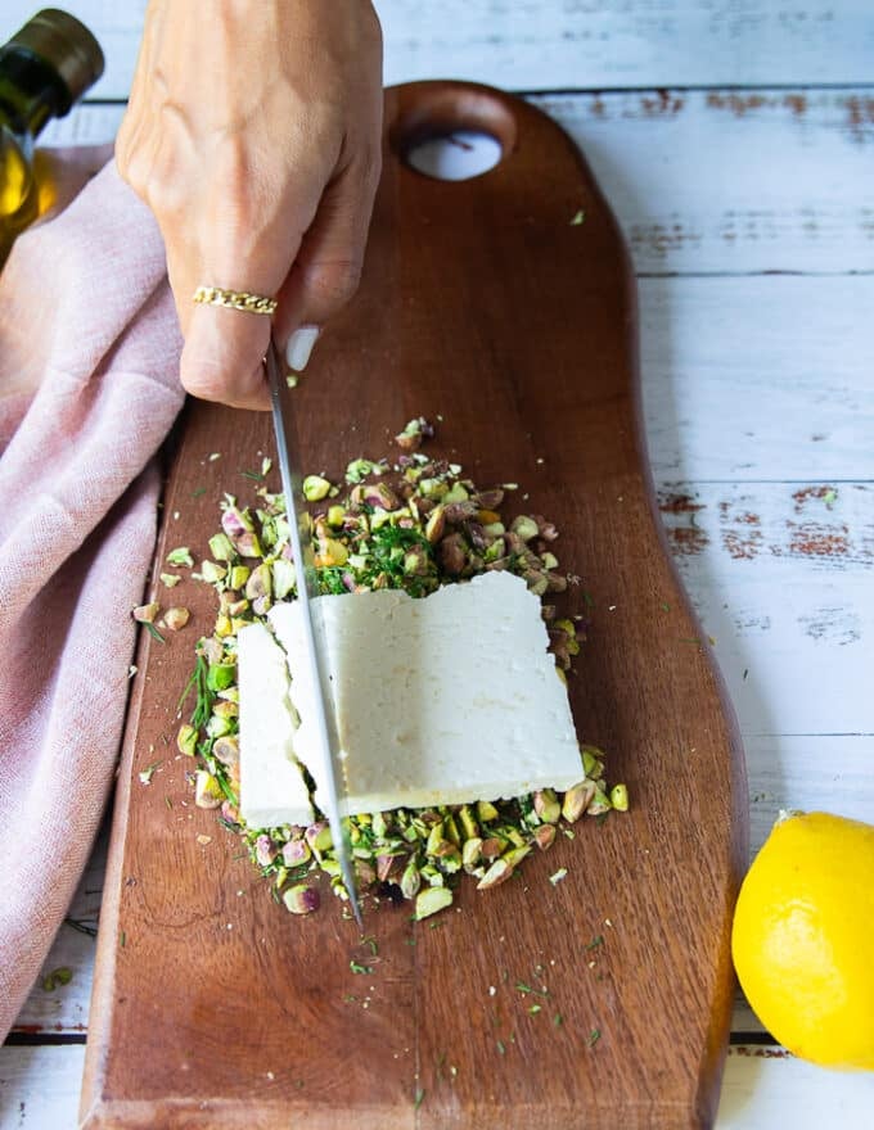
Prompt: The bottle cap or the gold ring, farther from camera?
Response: The bottle cap

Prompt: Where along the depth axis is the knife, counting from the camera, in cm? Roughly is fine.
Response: ~47 cm

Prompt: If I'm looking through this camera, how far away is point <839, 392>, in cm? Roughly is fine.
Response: ~59 cm

